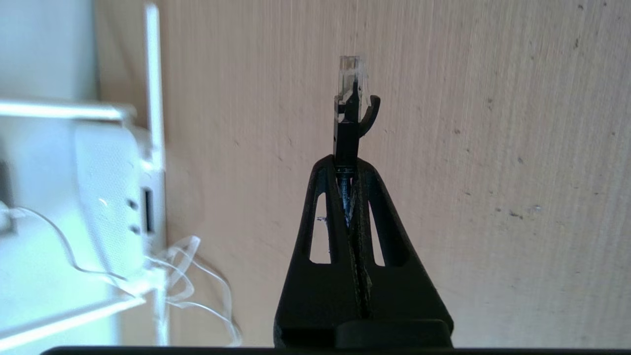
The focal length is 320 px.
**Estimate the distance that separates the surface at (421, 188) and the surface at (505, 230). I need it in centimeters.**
about 6.4 cm

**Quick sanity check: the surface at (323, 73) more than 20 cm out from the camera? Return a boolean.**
true

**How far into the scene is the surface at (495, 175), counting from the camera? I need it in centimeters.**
about 22.0 cm

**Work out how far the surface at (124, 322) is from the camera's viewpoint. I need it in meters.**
about 0.476 m

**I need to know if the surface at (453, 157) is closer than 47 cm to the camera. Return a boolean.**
true

